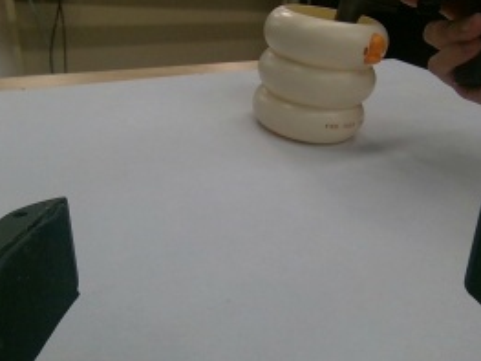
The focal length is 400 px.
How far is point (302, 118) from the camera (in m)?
0.331
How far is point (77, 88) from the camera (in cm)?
39.5
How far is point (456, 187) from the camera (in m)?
0.312
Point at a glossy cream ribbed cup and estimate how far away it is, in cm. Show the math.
Position in the image: (315, 72)
Endpoints: (259, 63), (374, 86)
Size in pixels = sqrt((374 - 259)**2 + (86 - 63)**2) = 117 px
Real size ~ 9.7 cm
Distance from the camera = focal length * real size / size in pixels = 400 * 9.7 / 117 = 33.2 cm
